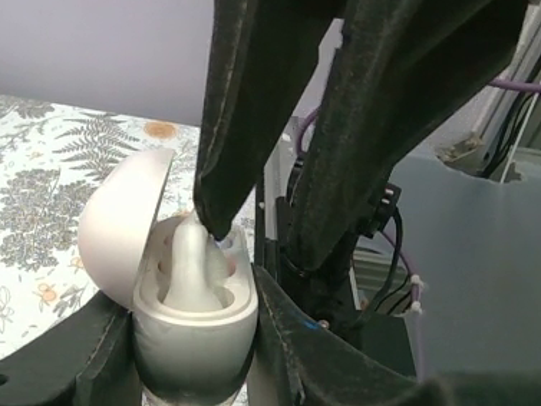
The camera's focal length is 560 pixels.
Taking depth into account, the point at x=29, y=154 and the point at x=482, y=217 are 535 millimeters apart.
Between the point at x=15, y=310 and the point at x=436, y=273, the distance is 411 millimeters.
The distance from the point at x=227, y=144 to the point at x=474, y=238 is 602 millimeters.
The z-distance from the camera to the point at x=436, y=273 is 600 millimeters.
